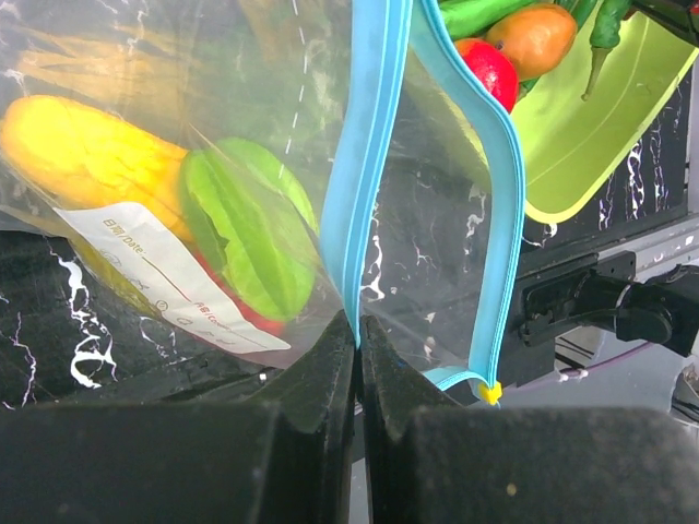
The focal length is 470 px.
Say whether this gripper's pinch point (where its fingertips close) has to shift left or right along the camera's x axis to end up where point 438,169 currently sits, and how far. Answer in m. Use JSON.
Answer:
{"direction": "right", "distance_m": 0.078}

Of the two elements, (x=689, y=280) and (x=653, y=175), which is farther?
(x=653, y=175)

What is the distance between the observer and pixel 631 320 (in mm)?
465

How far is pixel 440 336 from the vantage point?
470 mm

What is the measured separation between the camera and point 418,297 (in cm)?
44.7

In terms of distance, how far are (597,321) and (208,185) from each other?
17.68 inches

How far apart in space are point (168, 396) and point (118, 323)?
0.068 metres

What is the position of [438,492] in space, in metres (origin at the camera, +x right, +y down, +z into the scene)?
(0.006, 0.015, 0.030)

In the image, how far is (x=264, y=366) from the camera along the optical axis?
1.262 ft

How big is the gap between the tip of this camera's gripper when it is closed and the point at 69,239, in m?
0.235

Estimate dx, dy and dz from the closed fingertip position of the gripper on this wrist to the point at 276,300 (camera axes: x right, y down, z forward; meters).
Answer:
(-0.040, 0.001, 0.101)

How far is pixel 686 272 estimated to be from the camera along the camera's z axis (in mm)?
453

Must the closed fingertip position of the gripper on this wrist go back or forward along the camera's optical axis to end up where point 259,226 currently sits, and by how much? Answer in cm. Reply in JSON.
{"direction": "forward", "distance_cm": 9.0}

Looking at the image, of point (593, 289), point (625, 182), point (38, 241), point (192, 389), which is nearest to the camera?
point (38, 241)

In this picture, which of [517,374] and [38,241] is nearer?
[38,241]

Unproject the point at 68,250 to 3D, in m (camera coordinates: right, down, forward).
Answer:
(-0.178, -0.007, 0.303)

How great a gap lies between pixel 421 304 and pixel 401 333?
0.111 feet

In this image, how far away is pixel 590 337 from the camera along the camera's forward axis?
23.11 inches

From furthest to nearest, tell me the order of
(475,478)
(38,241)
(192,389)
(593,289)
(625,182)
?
(625,182) → (593,289) → (192,389) → (38,241) → (475,478)

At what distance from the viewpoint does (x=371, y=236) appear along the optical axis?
40.8 centimetres

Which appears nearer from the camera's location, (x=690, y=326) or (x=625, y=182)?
(x=690, y=326)

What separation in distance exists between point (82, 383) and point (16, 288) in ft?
0.247

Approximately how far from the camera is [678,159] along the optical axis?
2.015 feet

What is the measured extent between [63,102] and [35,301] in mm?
124

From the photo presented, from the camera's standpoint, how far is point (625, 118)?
0.450 m

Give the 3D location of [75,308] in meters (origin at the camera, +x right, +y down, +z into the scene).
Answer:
(-0.178, 0.030, 0.311)

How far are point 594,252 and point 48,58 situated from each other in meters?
0.564
